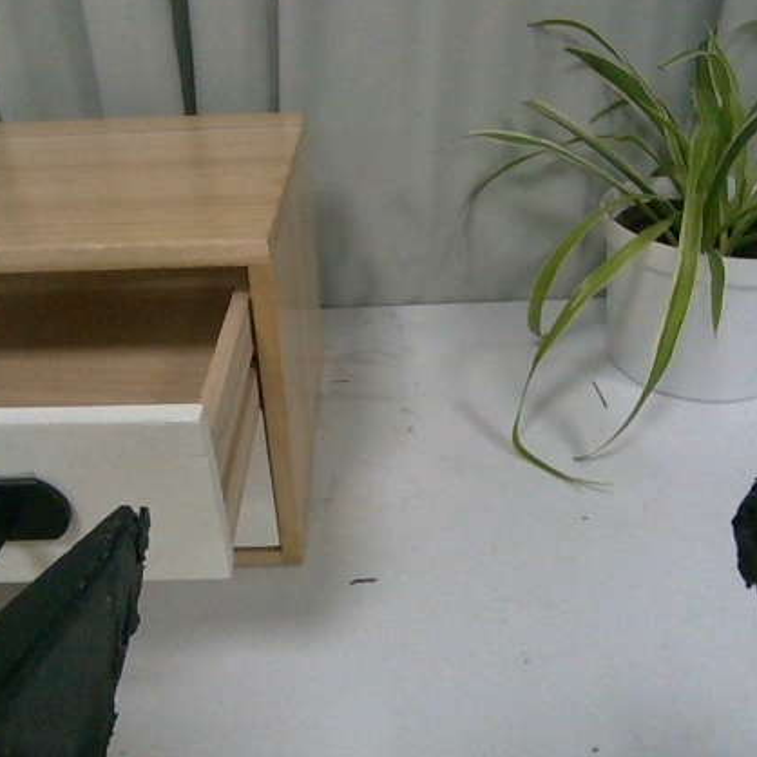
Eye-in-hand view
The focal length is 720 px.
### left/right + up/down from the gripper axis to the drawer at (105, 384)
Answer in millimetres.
In the gripper's own frame, pointing the fingers straight at the drawer at (105, 384) calls for a shift of 138 mm to the left and 135 mm down.

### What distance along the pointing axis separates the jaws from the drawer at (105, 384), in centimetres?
The forward offset of the drawer at (105, 384) from the gripper's fingertips along the approach axis is 23.8 cm.

